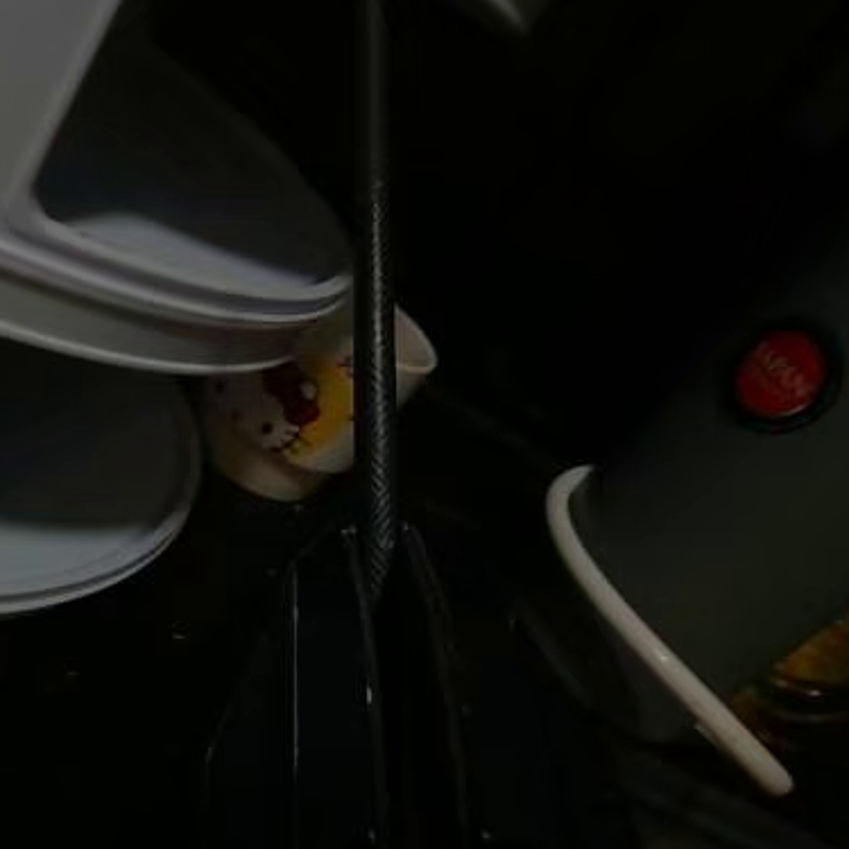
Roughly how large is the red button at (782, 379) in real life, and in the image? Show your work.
Real span ≈ 3.5 cm
Opposite edges: (782, 331), (782, 419)
Span in the image = 419 - 331 = 88 px
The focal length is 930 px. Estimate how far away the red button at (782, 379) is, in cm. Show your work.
Depth = focal length × real span / span in the image = 930 × 3.5 / 88 = 37.0 cm
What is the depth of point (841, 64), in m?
0.41
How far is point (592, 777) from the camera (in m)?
0.07
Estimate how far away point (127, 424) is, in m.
0.31
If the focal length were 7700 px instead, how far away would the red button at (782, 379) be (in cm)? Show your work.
Depth = focal length × real span / span in the image = 7700 × 3.5 / 88 = 306.2 cm
